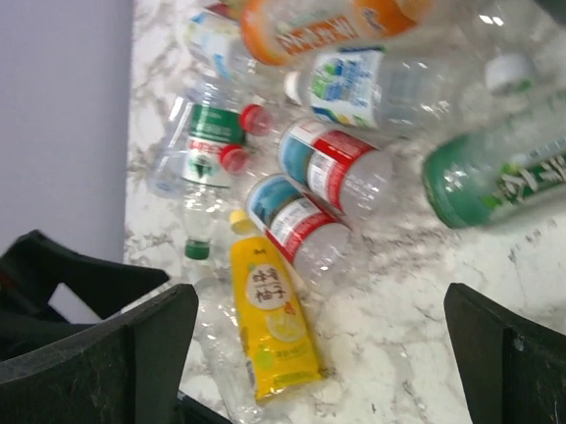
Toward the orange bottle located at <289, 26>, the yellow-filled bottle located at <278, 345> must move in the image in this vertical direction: up.
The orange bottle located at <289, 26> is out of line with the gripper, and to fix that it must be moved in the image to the right.
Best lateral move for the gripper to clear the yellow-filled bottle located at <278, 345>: right.
